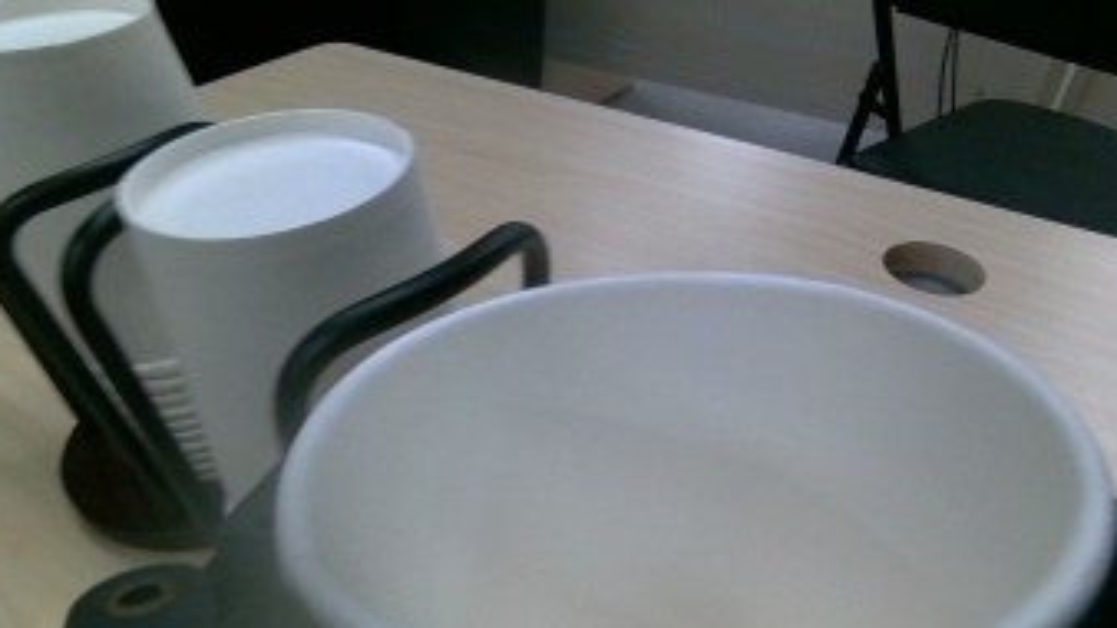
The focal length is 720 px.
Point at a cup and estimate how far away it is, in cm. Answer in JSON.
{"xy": [275, 223], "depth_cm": 12.2}
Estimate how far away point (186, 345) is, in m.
0.139
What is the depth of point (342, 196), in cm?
12.9
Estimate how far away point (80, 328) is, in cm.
15.6
